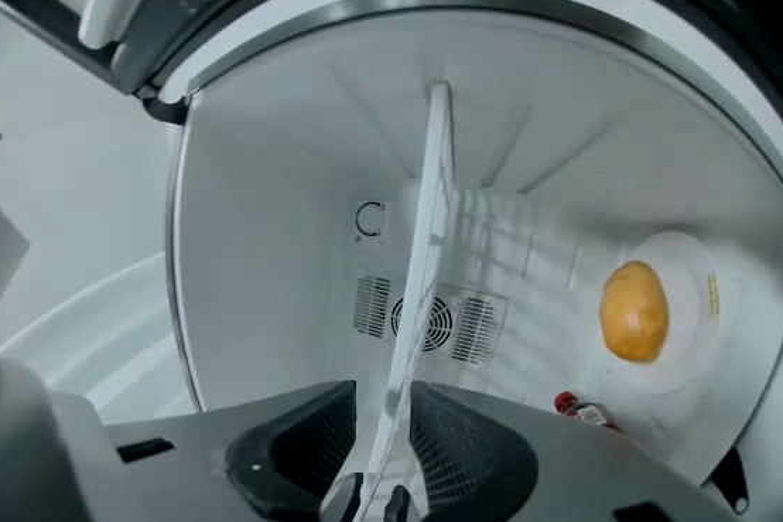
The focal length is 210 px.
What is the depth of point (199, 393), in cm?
14.5
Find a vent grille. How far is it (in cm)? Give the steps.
Location: (372, 299)
Edge pixels: (367, 333), (375, 275)
Apparent size = √((375 - 367)² + (333 - 275)²) = 59 px
Physical size ≈ 8.3 cm
Distance = focal length × physical size / apparent size = 210 × 8.3 / 59 = 29.5 cm
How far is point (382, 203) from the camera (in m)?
0.265
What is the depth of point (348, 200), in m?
0.278
